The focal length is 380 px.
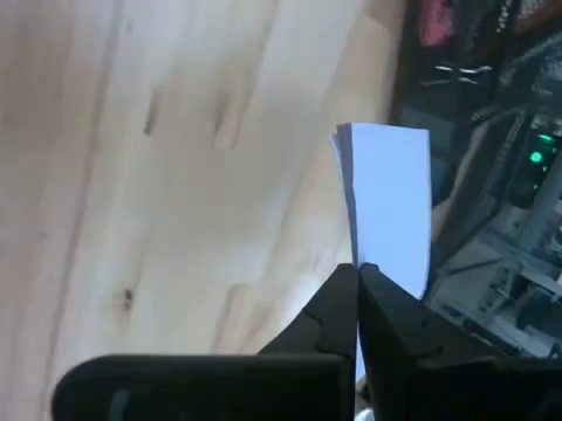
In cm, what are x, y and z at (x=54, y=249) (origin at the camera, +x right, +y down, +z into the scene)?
(-7.6, 1.3, 13.5)

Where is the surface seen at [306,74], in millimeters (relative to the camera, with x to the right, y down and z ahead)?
(12, -61, 171)

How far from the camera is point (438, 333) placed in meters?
0.06

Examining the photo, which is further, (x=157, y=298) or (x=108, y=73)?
(x=157, y=298)

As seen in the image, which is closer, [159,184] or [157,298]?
[159,184]

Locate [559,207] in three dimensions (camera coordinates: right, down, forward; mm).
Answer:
(1834, -19, 2318)

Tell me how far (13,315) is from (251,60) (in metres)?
0.12

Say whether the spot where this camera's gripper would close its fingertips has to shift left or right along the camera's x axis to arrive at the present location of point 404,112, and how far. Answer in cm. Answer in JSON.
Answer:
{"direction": "right", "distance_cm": 5.1}

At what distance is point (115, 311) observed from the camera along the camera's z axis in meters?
0.16

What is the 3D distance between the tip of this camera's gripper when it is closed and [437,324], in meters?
0.04

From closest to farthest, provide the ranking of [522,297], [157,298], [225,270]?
[157,298]
[225,270]
[522,297]

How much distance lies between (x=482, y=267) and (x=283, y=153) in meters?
4.24

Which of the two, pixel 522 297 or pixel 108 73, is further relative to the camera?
pixel 522 297

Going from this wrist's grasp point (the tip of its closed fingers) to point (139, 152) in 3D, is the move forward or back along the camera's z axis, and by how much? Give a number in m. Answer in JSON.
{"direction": "forward", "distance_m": 0.032}

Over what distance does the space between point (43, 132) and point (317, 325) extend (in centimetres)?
10.1

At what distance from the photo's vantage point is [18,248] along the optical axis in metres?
0.13

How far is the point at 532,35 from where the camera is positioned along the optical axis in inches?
7.66

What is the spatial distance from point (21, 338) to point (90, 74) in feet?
0.31

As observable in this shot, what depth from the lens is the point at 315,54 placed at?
0.555 feet

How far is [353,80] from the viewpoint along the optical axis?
192 millimetres

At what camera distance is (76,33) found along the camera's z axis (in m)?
0.11

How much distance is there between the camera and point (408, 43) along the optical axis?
7.85 inches

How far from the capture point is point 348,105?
0.20 m

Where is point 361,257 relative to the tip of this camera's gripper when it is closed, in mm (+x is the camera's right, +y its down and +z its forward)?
(2, -5, 2)

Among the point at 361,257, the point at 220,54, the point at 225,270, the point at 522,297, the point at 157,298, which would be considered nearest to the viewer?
the point at 361,257

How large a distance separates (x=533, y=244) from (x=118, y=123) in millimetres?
2979

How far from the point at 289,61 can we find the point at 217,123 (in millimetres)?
42
